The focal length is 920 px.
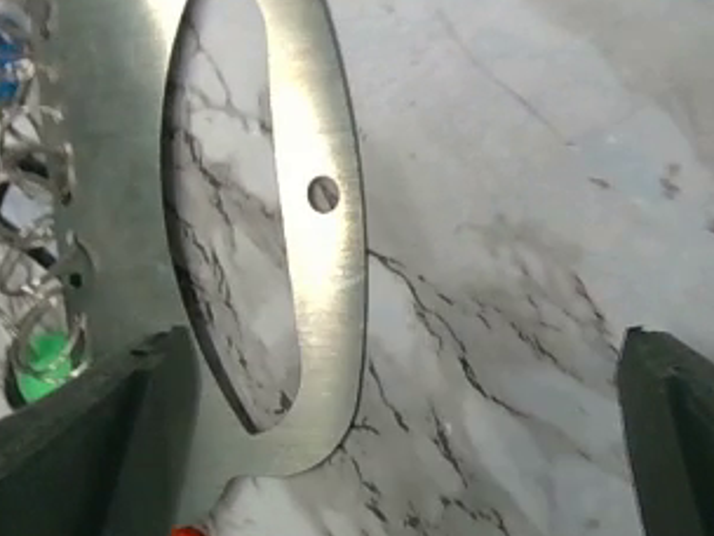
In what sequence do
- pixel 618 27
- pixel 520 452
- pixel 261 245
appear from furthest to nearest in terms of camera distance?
pixel 261 245, pixel 520 452, pixel 618 27

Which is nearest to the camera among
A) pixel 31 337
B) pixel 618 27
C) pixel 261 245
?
pixel 618 27

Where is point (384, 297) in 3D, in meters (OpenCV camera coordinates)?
(0.006, 0.006, 0.194)

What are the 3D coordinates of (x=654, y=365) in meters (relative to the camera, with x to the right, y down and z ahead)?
(0.043, 0.014, 0.129)

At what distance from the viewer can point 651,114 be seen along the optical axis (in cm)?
15.9

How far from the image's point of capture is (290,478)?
0.21 m

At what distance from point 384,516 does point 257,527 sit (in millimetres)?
36

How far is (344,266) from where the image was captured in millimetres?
197

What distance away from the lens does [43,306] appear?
0.25 metres

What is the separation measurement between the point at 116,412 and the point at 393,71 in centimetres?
9.6

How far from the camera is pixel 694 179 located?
0.513 feet

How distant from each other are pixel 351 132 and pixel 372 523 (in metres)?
0.08

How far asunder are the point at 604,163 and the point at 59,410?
0.10 metres

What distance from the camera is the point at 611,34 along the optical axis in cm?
16.1

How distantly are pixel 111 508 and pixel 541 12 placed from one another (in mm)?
112

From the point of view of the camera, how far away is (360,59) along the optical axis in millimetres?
190

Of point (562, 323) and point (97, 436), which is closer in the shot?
point (97, 436)

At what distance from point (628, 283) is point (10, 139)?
0.548 ft

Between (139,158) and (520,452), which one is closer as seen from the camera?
(520,452)

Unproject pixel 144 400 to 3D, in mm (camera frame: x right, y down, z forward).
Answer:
(-29, 18, 129)

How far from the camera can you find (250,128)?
207 millimetres

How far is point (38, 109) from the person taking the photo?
0.24 meters

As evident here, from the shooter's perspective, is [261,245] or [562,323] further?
[261,245]
